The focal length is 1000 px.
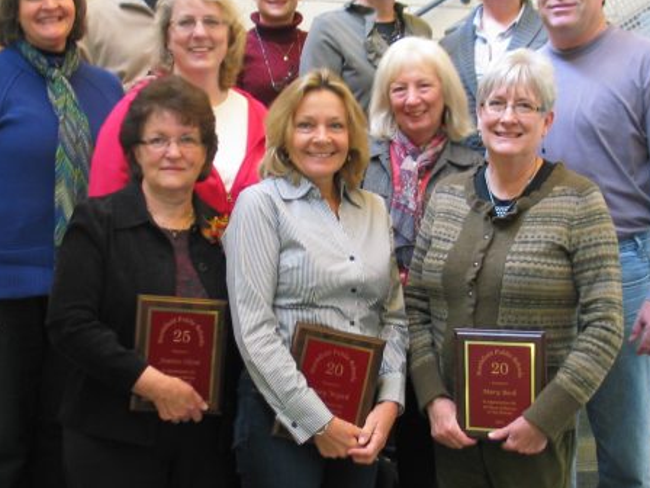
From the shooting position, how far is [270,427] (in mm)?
2052

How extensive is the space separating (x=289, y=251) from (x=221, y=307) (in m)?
0.18

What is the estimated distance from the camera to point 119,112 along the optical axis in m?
2.20

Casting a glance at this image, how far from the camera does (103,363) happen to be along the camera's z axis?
198cm

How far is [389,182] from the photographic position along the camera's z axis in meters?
2.42

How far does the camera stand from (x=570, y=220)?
6.83ft

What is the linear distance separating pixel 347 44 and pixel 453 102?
0.52 m

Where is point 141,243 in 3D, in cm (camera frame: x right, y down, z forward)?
(-38, 0, 205)

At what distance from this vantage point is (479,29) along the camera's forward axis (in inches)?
114

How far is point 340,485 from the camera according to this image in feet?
6.92

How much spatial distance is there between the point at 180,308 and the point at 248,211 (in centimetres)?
25

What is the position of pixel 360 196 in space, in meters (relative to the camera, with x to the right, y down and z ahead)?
(0.08, -0.10, 2.22)

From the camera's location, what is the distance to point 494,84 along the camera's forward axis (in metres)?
2.11

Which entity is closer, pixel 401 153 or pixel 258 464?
pixel 258 464

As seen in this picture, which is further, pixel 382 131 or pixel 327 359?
pixel 382 131

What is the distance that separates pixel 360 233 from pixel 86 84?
811 millimetres

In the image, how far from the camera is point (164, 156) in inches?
80.7

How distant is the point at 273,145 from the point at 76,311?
54 cm

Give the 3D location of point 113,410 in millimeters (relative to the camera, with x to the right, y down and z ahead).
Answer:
(-425, 335, 2019)

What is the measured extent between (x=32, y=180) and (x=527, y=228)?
3.73 ft

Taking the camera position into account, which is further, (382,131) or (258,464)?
(382,131)
